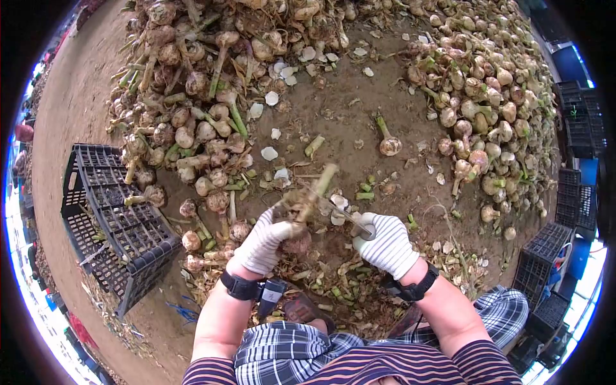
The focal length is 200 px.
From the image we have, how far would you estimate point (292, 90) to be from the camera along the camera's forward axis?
1.352 ft

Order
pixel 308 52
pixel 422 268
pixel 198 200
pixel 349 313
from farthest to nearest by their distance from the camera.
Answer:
pixel 349 313, pixel 198 200, pixel 308 52, pixel 422 268

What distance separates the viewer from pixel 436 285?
23.4 cm

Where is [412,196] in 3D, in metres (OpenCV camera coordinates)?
(0.264, -0.004, 0.461)

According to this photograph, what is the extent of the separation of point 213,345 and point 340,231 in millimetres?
360

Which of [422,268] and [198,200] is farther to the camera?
[198,200]

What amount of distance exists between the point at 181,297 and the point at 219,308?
1.384 ft

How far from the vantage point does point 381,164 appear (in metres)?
0.445

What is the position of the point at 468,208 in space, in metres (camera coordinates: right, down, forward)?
(0.493, 0.032, 0.472)

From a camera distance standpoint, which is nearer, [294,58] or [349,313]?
[294,58]

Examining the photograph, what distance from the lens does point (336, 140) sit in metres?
0.435

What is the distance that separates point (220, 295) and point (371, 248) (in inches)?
9.45

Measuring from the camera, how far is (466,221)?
47.7 centimetres

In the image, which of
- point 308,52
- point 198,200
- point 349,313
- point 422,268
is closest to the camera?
point 422,268

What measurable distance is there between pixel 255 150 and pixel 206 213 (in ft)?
0.673

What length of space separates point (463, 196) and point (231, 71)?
2.278 ft

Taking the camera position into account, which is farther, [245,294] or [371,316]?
[371,316]

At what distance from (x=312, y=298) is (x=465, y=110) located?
654 mm

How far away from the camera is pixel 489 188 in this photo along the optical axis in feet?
1.385

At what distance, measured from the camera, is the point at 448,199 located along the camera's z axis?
463mm

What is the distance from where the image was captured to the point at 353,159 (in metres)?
0.440

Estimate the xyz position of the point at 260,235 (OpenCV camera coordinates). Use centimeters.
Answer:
(-6.8, 5.1, 26.3)

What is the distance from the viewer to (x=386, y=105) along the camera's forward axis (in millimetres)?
422
